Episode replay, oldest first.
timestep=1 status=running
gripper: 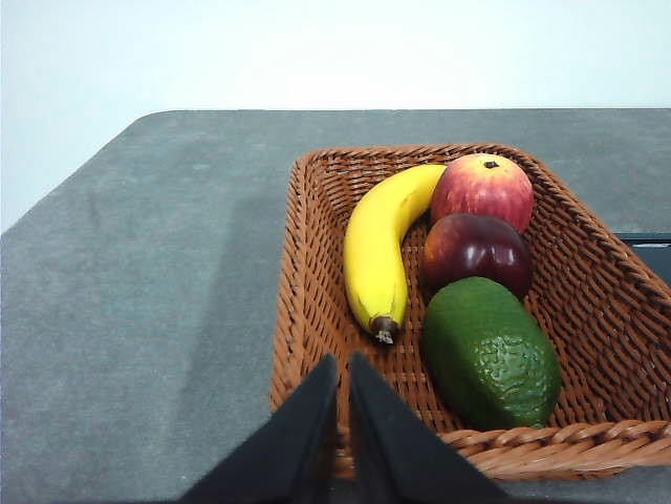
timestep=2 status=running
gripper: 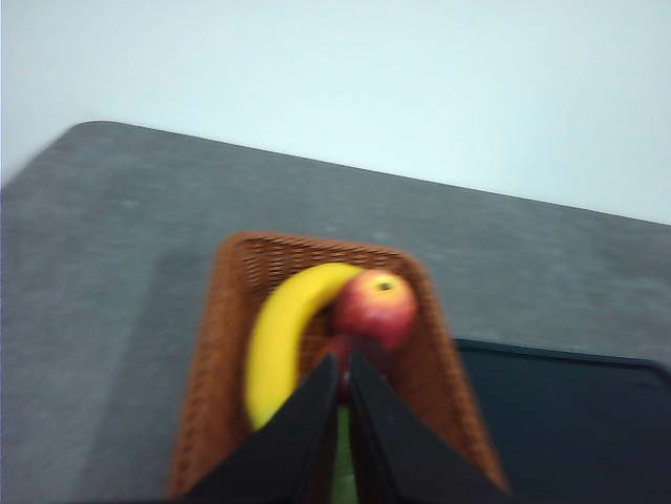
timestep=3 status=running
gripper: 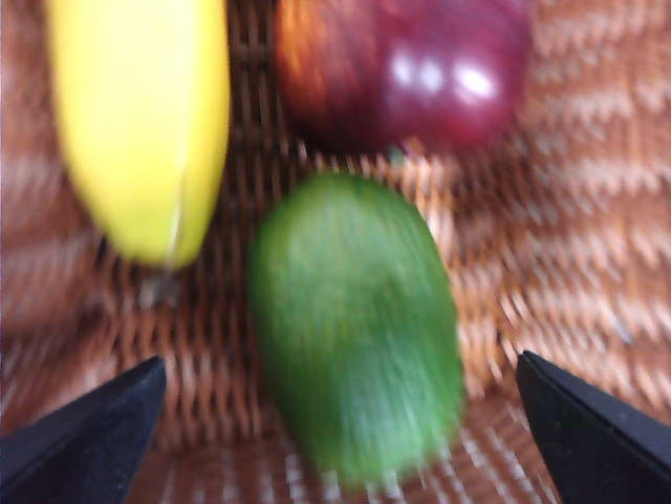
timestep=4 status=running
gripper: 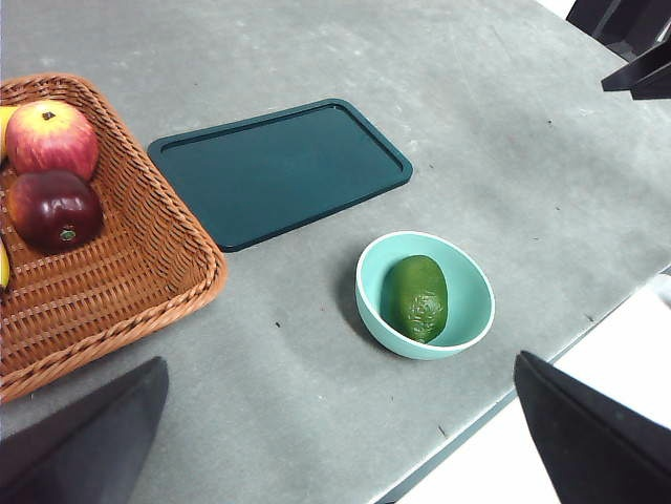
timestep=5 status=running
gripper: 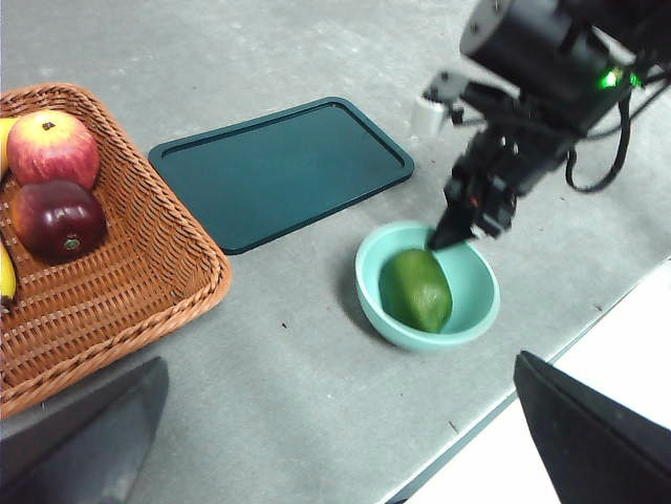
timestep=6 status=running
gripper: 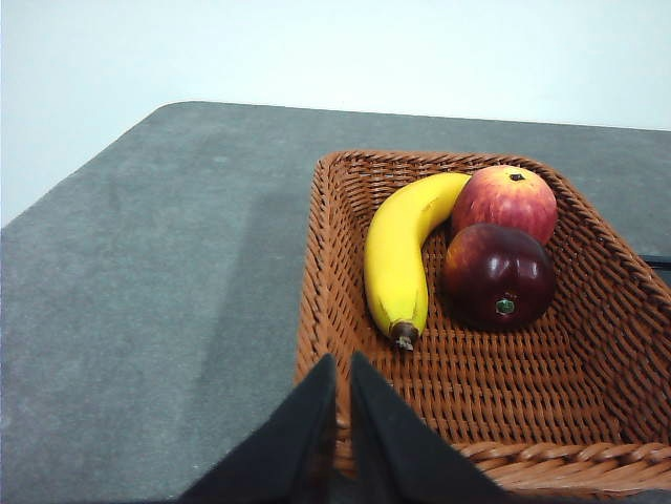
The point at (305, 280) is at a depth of 24.7 cm.
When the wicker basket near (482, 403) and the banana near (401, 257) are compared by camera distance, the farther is the banana.
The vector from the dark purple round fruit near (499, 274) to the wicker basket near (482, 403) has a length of 7.0 cm.
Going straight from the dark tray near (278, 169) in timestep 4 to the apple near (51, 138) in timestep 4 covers 21.1 cm.
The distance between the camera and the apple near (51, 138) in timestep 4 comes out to 38.2 cm.
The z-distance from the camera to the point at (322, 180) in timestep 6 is 34.9 cm.
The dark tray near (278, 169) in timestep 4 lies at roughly 51.8 cm from the camera.
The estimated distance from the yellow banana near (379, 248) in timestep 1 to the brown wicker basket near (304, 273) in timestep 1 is 5.8 cm.
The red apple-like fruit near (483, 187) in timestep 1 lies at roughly 31.3 cm from the camera.
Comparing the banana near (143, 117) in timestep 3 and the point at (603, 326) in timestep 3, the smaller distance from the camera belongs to the banana near (143, 117) in timestep 3.
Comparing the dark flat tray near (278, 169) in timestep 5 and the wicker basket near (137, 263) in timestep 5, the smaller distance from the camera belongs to the wicker basket.
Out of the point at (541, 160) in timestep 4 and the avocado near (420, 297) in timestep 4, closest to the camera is the avocado near (420, 297) in timestep 4.
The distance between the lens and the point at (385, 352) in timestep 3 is 10.9 cm.
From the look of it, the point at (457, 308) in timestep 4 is 42.2 cm from the camera.
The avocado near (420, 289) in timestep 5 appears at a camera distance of 39.8 cm.
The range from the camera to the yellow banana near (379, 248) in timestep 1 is 29.1 cm.
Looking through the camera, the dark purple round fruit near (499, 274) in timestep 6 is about 26.6 cm away.
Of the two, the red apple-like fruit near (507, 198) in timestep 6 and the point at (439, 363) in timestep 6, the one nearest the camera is the point at (439, 363) in timestep 6.
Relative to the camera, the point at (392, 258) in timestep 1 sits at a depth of 28.5 cm.
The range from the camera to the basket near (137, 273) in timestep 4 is 39.4 cm.
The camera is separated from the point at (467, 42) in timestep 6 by 64.5 cm.
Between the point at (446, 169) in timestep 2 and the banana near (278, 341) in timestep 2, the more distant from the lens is the point at (446, 169) in timestep 2.
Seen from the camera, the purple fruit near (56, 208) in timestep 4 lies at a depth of 35.6 cm.
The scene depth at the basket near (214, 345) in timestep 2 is 32.5 cm.
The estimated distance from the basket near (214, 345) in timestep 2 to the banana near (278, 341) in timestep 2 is 4.9 cm.
